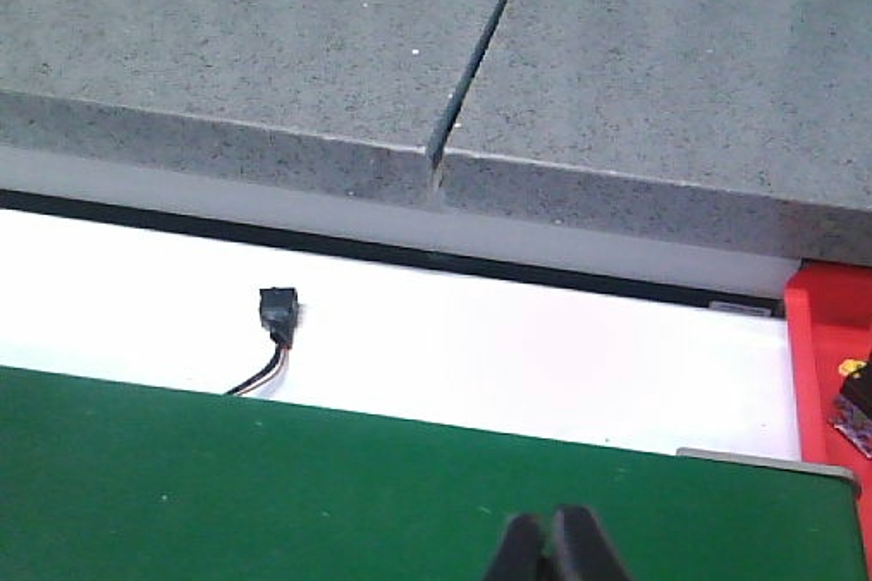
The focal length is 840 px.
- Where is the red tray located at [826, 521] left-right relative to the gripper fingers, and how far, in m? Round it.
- Right: 0.11 m
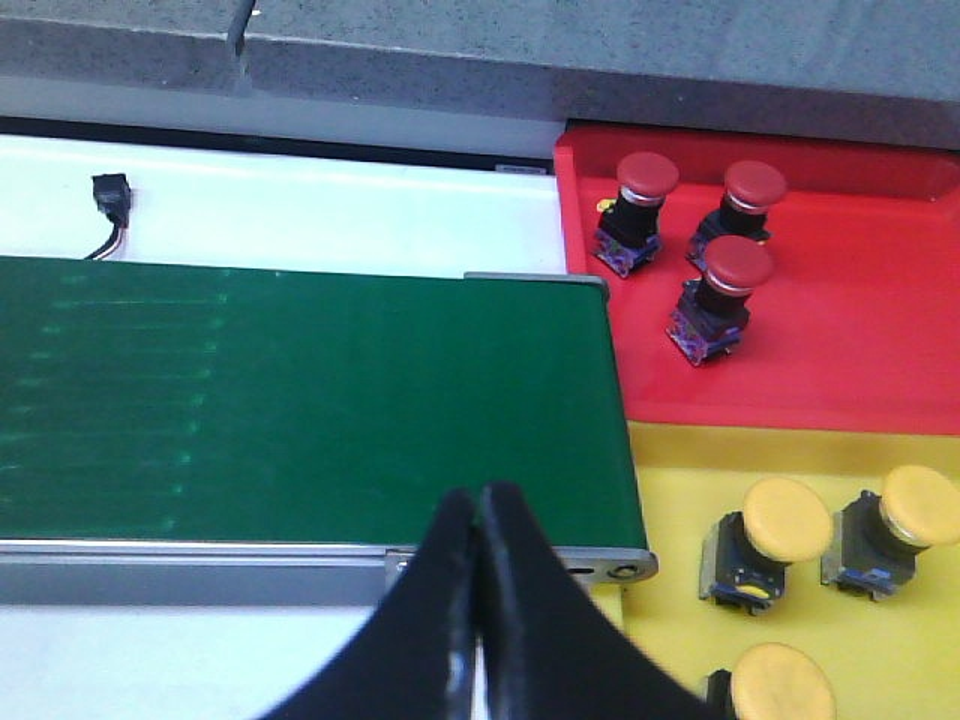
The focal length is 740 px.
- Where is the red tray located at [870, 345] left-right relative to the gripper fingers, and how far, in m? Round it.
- Right: 0.25 m
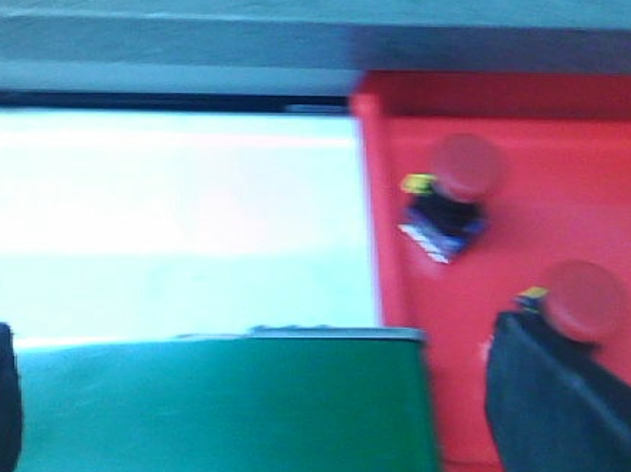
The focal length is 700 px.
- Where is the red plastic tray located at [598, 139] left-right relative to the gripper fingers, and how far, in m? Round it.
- Right: 0.22 m
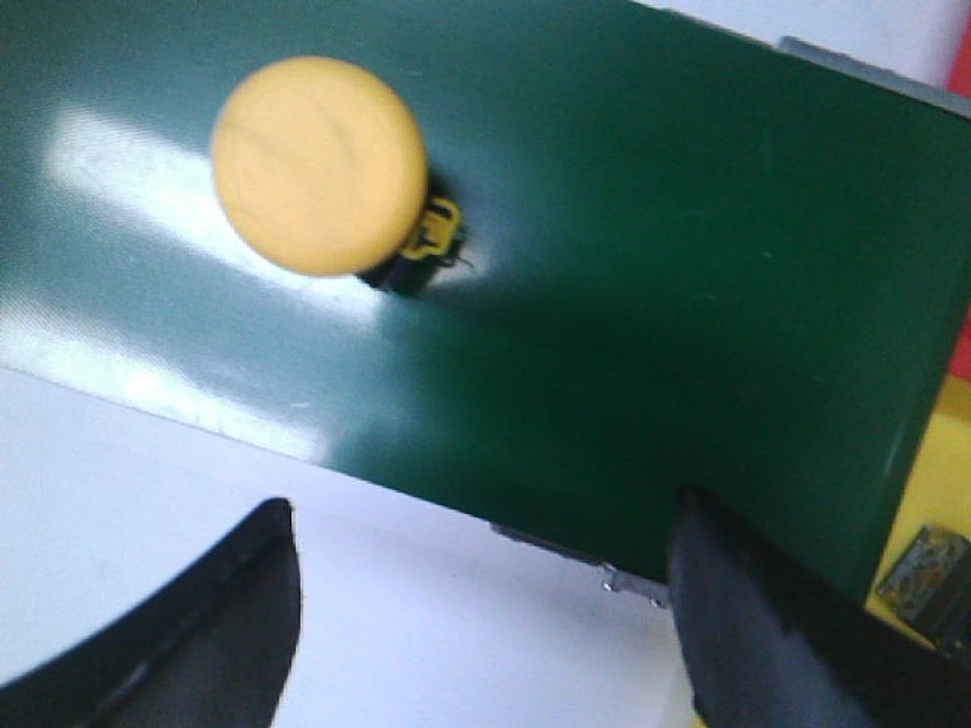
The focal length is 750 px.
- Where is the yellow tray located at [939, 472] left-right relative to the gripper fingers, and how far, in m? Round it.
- Right: 0.17 m
